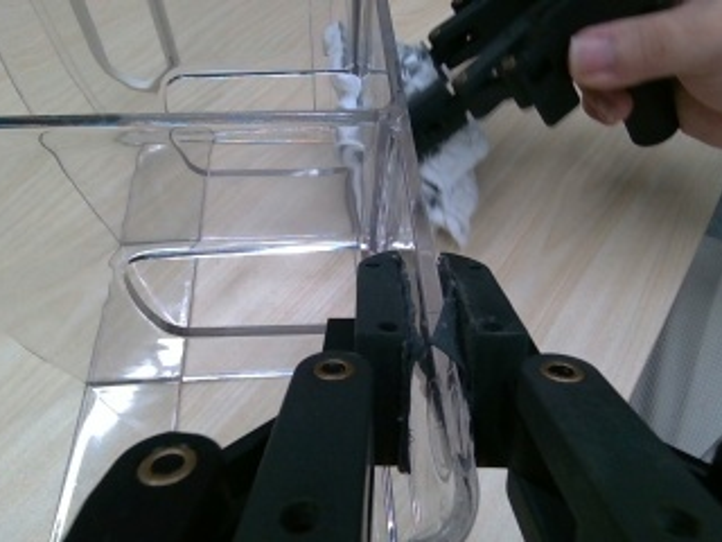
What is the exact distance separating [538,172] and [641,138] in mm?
57

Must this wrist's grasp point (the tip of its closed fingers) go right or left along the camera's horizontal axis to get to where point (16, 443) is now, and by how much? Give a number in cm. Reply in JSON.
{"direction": "left", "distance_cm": 15.5}

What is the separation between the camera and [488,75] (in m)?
0.190

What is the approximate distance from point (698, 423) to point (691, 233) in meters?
0.115

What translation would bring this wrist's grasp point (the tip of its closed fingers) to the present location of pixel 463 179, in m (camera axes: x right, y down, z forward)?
(0.040, -0.055, 0.141)

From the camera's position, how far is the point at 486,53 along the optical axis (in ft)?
0.631

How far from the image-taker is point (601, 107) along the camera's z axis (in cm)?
21.6

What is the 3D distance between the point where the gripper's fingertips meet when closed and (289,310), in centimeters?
12.9

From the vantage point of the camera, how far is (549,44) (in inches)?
6.80

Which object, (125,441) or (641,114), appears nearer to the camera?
(125,441)

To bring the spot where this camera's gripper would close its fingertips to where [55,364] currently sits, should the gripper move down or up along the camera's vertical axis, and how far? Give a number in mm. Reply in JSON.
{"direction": "down", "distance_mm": 33}

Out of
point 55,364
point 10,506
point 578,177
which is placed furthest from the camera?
point 578,177

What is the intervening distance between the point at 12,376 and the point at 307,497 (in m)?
0.225

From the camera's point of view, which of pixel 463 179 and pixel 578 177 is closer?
pixel 463 179

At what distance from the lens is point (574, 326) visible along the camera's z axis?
23.0cm

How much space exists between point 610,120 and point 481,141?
0.061 meters

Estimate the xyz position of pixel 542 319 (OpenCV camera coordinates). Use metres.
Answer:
(0.087, 0.023, 0.232)

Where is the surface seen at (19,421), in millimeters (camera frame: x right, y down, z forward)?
(-143, 63, 210)

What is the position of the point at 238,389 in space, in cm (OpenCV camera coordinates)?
(-5.4, 5.2, 21.6)

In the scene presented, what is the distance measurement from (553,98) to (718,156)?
0.163 meters

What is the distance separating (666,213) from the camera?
266 mm

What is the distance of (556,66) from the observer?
17.8 cm

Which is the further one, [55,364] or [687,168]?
[687,168]

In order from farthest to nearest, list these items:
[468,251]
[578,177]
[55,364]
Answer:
[578,177] → [468,251] → [55,364]

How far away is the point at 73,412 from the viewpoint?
0.211 meters

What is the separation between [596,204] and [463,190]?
0.080 m

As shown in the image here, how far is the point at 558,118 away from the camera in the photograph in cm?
21.3
